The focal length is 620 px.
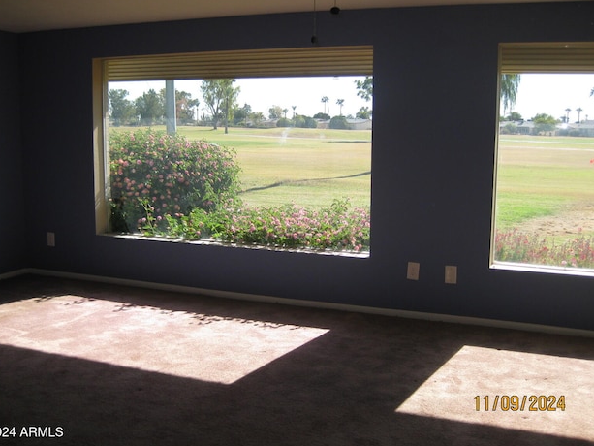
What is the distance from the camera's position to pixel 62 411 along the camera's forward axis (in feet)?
10.0

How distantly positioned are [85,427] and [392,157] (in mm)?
2806

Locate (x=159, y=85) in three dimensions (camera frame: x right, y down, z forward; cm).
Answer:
(-121, -120, 546)

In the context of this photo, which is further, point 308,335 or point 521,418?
point 308,335

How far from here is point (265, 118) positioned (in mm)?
5179

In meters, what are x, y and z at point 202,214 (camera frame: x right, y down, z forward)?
(-0.83, -0.07, 5.45)

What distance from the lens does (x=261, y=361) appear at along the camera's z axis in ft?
12.4

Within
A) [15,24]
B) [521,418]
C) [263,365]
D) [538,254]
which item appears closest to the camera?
[521,418]

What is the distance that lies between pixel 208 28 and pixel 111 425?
328 cm

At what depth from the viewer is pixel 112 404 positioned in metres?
3.13

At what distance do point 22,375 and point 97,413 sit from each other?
28.4 inches

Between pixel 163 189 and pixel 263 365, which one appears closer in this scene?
pixel 263 365

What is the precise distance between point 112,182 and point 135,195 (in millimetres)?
256

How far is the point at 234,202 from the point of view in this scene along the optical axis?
5.37 metres

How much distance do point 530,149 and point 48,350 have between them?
3505 millimetres

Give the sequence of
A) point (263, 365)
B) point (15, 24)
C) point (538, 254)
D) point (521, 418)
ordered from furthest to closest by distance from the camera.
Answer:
point (15, 24)
point (538, 254)
point (263, 365)
point (521, 418)

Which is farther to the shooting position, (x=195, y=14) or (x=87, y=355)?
(x=195, y=14)

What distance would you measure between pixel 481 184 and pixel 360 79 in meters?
1.22

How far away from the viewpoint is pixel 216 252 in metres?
5.22

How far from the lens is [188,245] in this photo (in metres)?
5.32

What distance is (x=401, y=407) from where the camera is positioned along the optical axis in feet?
10.3

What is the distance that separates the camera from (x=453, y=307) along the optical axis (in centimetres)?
456

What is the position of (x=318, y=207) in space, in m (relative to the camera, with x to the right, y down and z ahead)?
(0.17, -0.12, 5.08)
